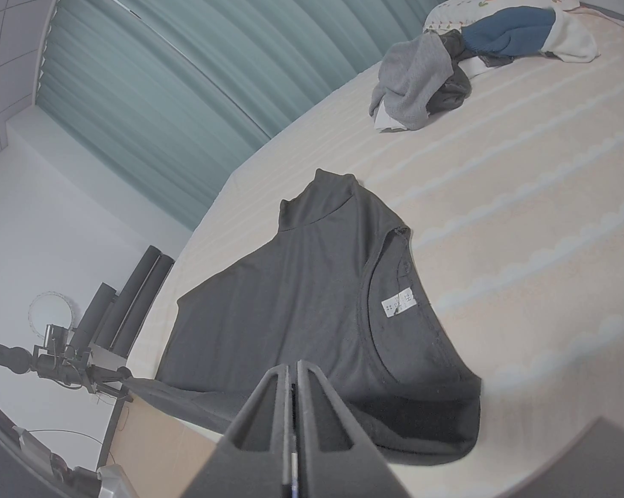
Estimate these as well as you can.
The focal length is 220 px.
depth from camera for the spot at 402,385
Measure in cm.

15.0 centimetres

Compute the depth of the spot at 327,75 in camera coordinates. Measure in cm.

119.9 centimetres

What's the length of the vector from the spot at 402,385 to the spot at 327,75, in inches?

63.2 inches

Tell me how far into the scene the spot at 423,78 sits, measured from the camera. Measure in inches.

11.7 inches

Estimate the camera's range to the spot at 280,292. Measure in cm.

32.3 centimetres

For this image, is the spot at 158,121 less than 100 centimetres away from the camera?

no

